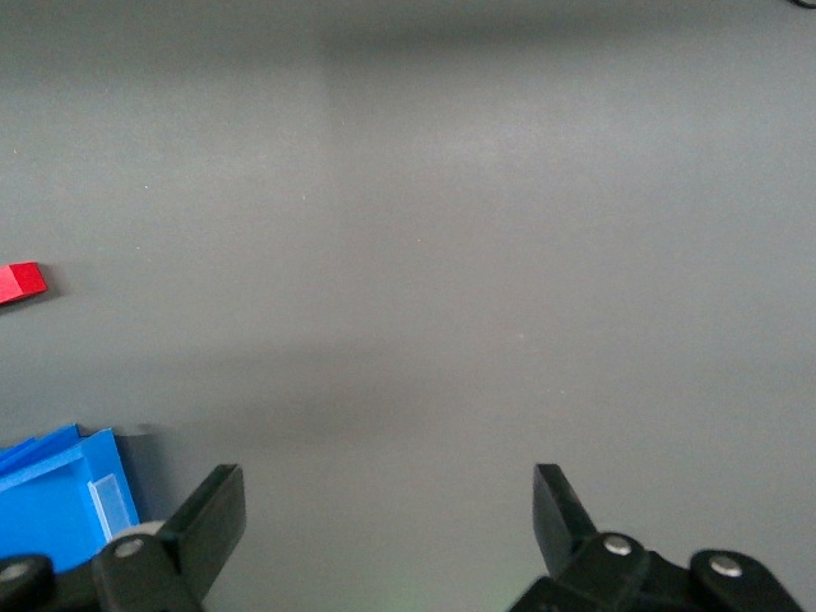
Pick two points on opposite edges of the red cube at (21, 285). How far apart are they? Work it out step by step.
Real size ~ 3.9 cm
Opposite edges: (16, 264), (24, 297)
Size in pixels = sqrt((24 - 16)**2 + (297 - 264)**2) = 34 px
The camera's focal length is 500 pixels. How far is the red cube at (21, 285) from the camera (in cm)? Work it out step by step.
Distance from the camera = focal length * real size / size in pixels = 500 * 3.9 / 34 = 57.4 cm
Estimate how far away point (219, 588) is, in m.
0.655
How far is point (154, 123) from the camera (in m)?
0.538
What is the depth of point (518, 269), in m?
0.562
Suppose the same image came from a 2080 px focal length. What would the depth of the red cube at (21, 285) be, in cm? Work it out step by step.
Distance from the camera = focal length * real size / size in pixels = 2080 * 3.9 / 34 = 238.6 cm
